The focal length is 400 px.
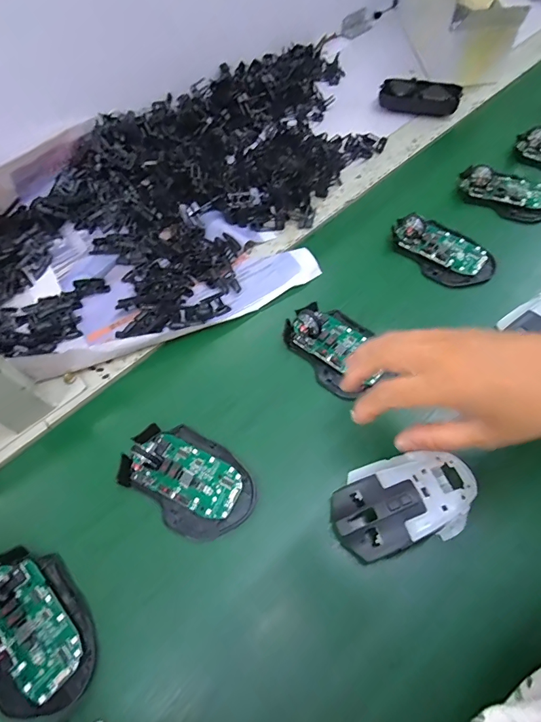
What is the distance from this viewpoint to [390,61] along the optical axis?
664 millimetres

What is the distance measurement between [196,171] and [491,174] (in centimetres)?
35.2

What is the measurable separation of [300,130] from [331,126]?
50 millimetres

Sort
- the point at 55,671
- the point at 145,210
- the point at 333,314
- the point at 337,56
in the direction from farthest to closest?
the point at 337,56 > the point at 145,210 > the point at 333,314 > the point at 55,671

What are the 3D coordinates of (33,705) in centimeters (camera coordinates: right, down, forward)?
(-15.7, 22.8, 26.2)

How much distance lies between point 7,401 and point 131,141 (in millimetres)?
351

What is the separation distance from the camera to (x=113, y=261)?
0.46 m

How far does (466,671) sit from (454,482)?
5.93 inches

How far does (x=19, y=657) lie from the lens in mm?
275

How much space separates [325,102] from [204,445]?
21.12 inches

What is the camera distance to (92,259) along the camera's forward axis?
1.518 ft

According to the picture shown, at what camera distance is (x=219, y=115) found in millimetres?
545

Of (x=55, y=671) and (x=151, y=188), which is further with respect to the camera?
(x=151, y=188)

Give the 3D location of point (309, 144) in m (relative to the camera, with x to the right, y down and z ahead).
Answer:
(0.051, -0.283, 0.518)

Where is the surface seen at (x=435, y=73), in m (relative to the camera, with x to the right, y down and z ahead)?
(0.256, -0.445, 0.613)

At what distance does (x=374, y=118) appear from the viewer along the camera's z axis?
0.56 m

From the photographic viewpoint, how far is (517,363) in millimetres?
224

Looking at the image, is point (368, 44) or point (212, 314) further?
point (368, 44)

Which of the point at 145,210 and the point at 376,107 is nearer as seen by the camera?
the point at 145,210

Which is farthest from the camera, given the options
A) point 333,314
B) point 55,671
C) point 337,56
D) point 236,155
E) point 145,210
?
point 337,56

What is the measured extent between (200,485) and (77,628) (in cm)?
12.8

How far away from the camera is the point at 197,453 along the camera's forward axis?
33.9cm

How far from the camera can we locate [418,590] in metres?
0.34
